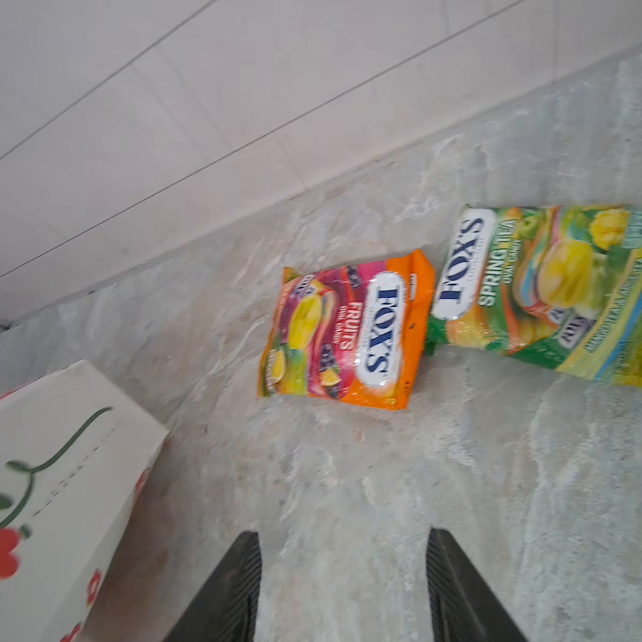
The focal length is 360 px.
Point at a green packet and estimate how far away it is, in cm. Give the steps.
Position in the image: (547, 295)
Edge pixels: (544, 366), (574, 207)
Span in the image = √((574 - 544)² + (366 - 207)²) = 162 px
Real span ≈ 11.8 cm
Distance from the camera = focal length × real span / span in the image = 360 × 11.8 / 162 = 26.2 cm
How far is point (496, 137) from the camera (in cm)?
37.5
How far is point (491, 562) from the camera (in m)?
0.230
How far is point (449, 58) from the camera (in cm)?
37.3
